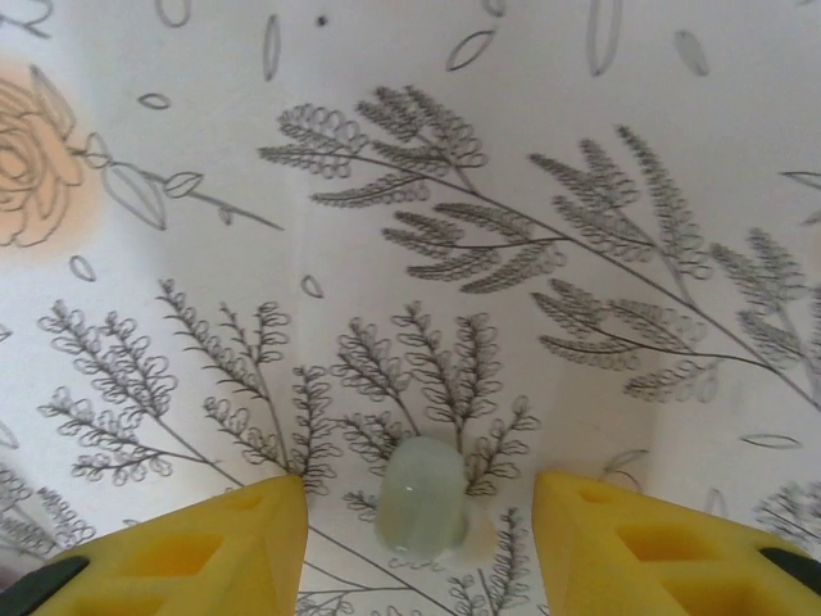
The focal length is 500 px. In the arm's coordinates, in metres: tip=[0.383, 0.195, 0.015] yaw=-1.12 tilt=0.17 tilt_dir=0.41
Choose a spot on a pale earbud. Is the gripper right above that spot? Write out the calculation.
Pale earbud: at (423, 502)
Where the gripper would land: (420, 498)
Offset right in the image ~ 0.000 m
Offset up in the image ~ 0.003 m
Image right, in the arm's axes = (cos(yaw), sin(yaw)) = (cos(-1.12), sin(-1.12)) = (0.436, -0.900)
Image up, in the arm's axes = (-sin(yaw), cos(yaw)) = (0.900, 0.436)
Move = offset right * image right + offset up * image up = 0.000 * (0.436, -0.900) + 0.003 * (0.900, 0.436) = (0.003, 0.001) m
Goal = tip + move = (0.383, 0.195) + (0.003, 0.001) = (0.386, 0.196) m
Length of the move = sqrt(0.003**2 + 0.001**2) = 0.003 m
Lined up (within 0.02 m)? 0.003 < 0.02, so yes
